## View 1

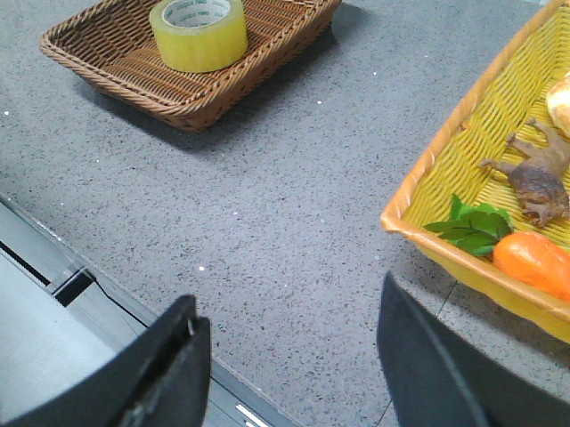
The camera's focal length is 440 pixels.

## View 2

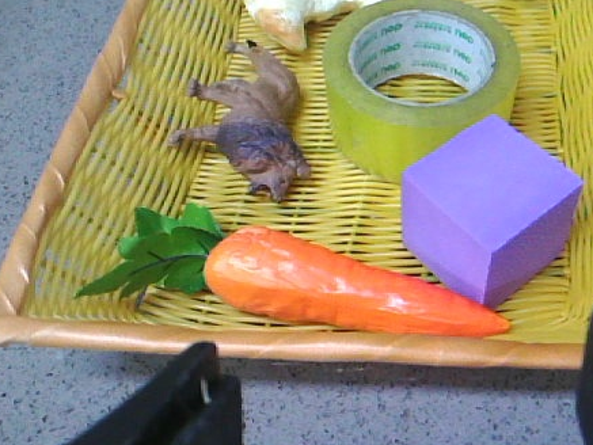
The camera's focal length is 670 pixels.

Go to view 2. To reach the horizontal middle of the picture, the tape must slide left.
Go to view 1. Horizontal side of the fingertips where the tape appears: left
